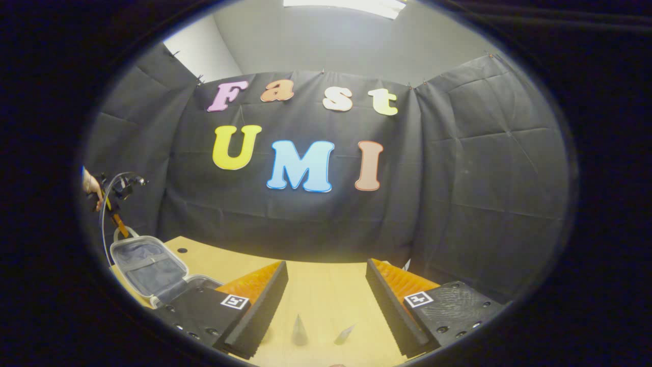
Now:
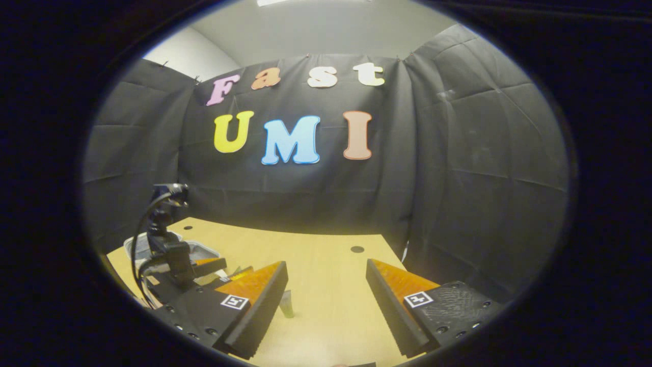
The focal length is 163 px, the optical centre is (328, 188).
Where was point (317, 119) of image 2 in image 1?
[331, 146]
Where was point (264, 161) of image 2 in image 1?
[269, 184]
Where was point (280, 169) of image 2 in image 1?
[288, 195]
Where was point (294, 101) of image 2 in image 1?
[307, 122]
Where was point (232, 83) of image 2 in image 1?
[239, 90]
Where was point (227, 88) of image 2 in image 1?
[233, 95]
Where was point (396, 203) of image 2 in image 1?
[398, 232]
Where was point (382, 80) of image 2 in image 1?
[395, 110]
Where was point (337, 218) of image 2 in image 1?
[344, 246]
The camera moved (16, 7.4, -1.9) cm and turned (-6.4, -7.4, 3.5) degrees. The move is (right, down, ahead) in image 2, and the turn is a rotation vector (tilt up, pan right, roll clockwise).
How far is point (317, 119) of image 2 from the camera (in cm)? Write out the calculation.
Match in image 1: (331, 146)
Lens distortion: too large to triangulate
Estimated depth ≈ 82.7 cm
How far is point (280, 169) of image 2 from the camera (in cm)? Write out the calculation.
Match in image 1: (288, 195)
Lens distortion: small
With the camera's turn undone = (288, 195) rotated by (6.4, 7.4, -3.5) degrees = (310, 179)
Shift in x = 310 - 280 = 30 px
Pixels from centre = 310 - 328 = -18 px
Depth = (focal length * move right - pixels from centre * move ahead) / shift = (163 * 16 - (-18) * (-1.9)) / 30 = (2608 - 34.2) / 30 = 2573.8 / 30 = 85.8 cm
